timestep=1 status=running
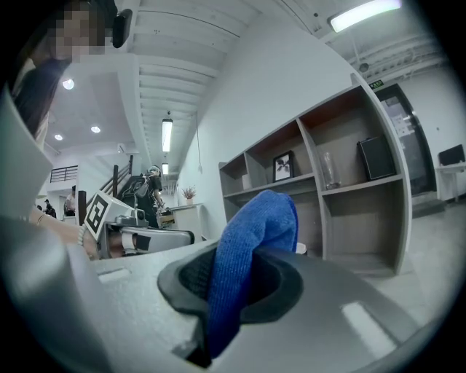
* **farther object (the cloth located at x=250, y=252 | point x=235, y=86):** point x=235, y=86
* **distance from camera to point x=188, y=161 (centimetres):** 257.0
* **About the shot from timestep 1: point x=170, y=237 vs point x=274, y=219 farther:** point x=170, y=237
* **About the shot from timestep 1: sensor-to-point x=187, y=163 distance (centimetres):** 269.2
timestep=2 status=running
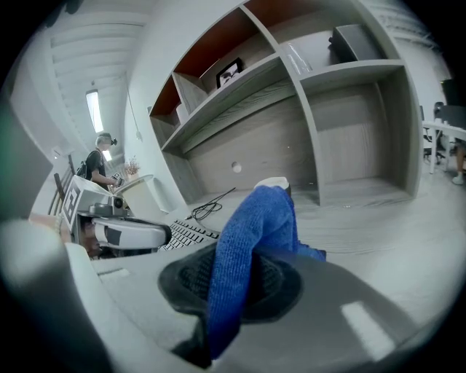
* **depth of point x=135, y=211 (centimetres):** 89.5
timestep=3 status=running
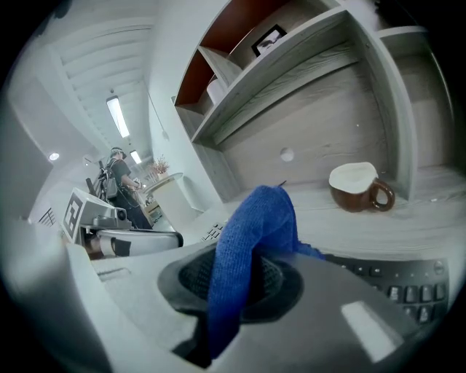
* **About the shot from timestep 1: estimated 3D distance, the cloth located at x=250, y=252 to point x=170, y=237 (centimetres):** 11.4
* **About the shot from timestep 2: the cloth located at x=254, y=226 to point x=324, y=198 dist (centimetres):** 22.7
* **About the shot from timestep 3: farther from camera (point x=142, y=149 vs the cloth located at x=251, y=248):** point x=142, y=149
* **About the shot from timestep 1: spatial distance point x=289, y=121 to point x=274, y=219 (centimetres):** 41.8
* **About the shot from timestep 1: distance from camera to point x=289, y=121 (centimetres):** 35.8
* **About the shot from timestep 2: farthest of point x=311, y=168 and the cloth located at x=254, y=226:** point x=311, y=168
